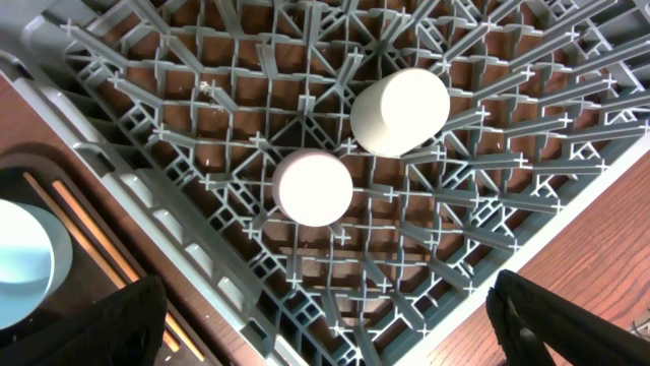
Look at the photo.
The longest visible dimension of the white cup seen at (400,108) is 3.5 inches.
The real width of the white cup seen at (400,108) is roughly 2.4 inches.
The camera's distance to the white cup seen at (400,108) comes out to 10.1 inches.
